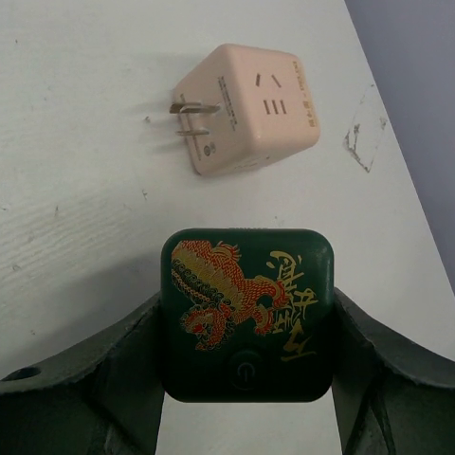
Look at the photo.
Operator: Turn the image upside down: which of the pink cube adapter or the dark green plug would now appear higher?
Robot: the dark green plug
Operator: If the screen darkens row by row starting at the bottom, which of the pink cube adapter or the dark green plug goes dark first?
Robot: the dark green plug
